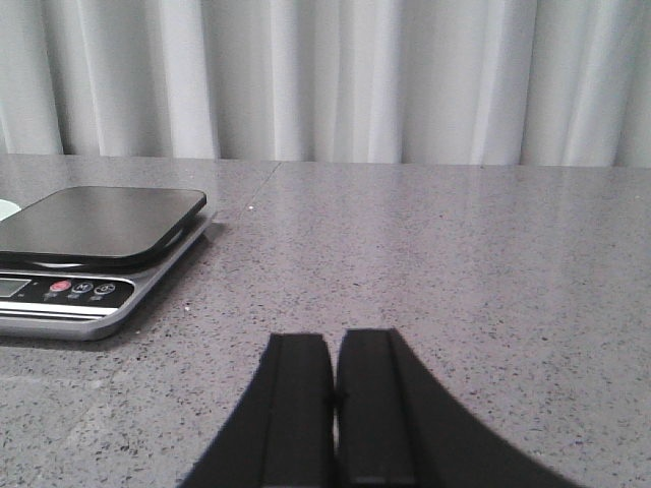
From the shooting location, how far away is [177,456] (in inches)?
8.84

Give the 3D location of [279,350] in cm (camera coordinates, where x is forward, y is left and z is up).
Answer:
(10.0, 0.9, -2.4)

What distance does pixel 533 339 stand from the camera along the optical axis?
0.31 metres

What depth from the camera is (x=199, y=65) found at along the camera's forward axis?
689 mm

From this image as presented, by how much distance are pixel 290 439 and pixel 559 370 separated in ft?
0.83

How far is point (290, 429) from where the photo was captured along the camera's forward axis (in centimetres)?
7.6

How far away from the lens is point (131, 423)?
0.24 meters

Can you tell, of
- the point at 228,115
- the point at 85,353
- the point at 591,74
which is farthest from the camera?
the point at 228,115

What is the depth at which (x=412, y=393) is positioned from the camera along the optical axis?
0.08 meters

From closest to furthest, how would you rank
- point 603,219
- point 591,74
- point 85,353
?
1. point 85,353
2. point 603,219
3. point 591,74

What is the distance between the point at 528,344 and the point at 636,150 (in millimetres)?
522

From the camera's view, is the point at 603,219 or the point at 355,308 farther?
the point at 603,219

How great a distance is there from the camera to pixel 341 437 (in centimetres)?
7.8

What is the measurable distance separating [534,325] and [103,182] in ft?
1.71

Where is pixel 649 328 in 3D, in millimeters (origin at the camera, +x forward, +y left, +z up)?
(321, -208, -61)

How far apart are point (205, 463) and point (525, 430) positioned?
0.21m

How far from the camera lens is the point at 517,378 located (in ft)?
0.90

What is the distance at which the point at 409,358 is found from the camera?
0.10 m

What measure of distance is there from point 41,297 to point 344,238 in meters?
0.24

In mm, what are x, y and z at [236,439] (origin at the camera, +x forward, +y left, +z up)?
(73, 12, -30)

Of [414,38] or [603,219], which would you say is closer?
[603,219]

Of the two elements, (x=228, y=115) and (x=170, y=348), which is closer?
(x=170, y=348)

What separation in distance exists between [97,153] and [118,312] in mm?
544
